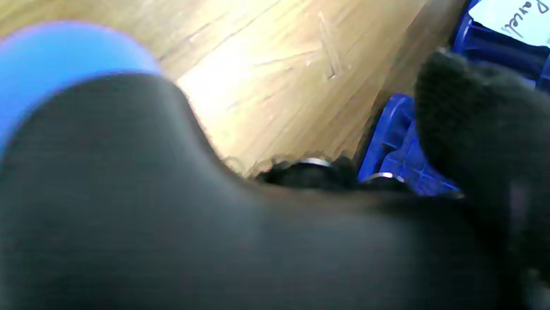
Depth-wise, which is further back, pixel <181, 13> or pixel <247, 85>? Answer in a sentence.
Pixel <247, 85> is the farther one.

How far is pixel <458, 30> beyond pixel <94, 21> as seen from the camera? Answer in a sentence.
My estimate is 26.0 cm.

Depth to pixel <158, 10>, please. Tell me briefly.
Depth: 14.3 cm.

